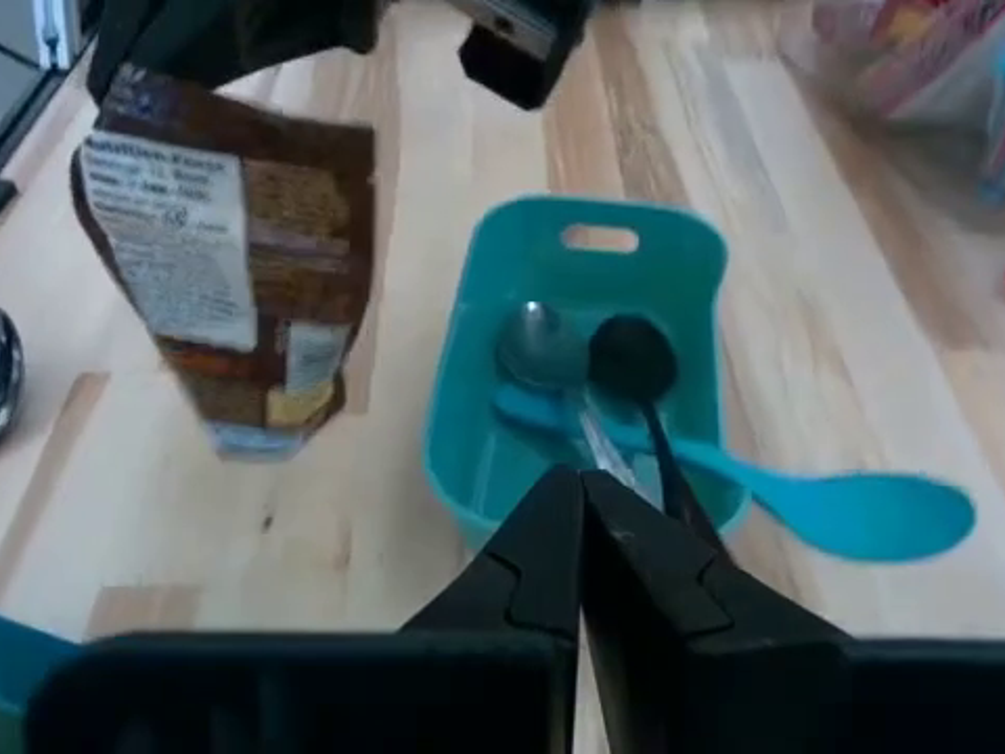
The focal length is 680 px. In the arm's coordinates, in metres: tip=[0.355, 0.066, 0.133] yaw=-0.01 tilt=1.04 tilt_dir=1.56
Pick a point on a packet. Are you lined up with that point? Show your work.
Packet: at (220, 187)
Going straight down, the gripper lands at: (550, 723)
Gap right in the image ≈ -0.082 m
Gap up in the image ≈ 0.084 m
Image right, in the arm's axes = (cos(yaw), sin(yaw)) = (cos(-0.01), sin(-0.01)) = (1.000, -0.010)
Image up, in the arm's axes = (-sin(yaw), cos(yaw)) = (0.010, 1.000)
Move = gap right · image right + gap up · image up = -0.082 · (1.000, -0.010) + 0.084 · (0.010, 1.000) = (-0.081, 0.085) m
Target = tip + move = (0.355, 0.066) + (-0.081, 0.085) = (0.274, 0.151) m
Length of the move = √((-0.081)² + 0.085²) = 0.117 m
Lined up (within 0.02 m)? 0.117 ≥ 0.02, so no
